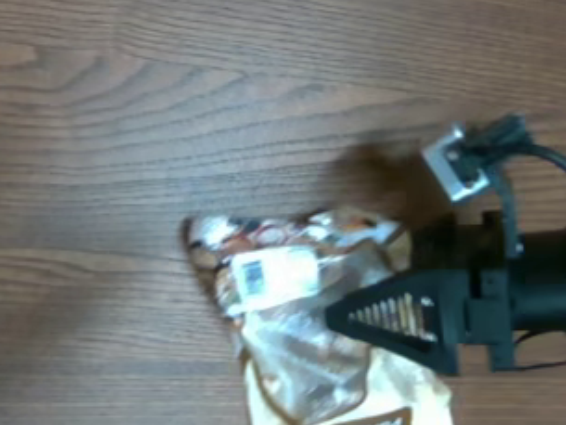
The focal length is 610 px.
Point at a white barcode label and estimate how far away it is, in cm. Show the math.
Pixel: (275, 271)
Edge pixels: (236, 283), (318, 270)
Span in pixels = √((318 - 236)² + (283 - 270)²) = 83 px
Actual span ≈ 5.5 cm
Depth = focal length · actual span / span in pixels = 610 · 5.5 / 83 = 40.4 cm
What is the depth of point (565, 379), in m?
0.48
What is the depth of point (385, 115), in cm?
42.3
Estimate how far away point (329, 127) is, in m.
0.41
